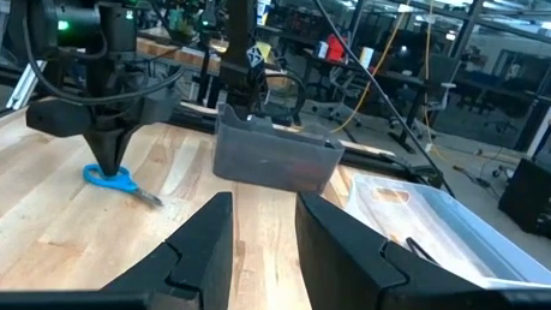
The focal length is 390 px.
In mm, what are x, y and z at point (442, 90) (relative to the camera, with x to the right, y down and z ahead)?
(1650, -643, 4073)

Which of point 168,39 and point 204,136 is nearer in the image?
point 204,136

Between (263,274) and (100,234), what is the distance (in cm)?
16.9

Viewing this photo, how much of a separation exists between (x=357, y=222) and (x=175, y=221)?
1.244 feet

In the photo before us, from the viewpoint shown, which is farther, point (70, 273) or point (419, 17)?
point (419, 17)

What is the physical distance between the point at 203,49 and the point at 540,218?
2.783m

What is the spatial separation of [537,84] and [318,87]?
2.307 metres

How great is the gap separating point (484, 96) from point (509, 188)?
1459 millimetres

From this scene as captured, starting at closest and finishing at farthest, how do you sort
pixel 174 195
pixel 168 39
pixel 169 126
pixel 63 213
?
pixel 63 213 < pixel 174 195 < pixel 169 126 < pixel 168 39

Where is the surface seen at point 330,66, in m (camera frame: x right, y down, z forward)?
(0.554, -0.907, 4.084)

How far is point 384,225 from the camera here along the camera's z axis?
594 millimetres

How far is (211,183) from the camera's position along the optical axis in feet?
1.837

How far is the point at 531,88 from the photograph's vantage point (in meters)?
4.396

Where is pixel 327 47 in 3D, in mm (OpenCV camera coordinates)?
(489, -1043, 3852)

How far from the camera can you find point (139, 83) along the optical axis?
1.393ft

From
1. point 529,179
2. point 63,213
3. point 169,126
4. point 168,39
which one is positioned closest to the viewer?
point 63,213

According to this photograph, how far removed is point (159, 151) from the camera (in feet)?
1.996

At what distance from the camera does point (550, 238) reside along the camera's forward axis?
3.133 m

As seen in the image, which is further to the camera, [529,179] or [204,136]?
[529,179]

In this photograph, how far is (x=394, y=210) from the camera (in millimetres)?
656

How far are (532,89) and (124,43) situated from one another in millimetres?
4949

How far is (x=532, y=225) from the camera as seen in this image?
308.5 centimetres

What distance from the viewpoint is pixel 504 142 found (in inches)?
180.58
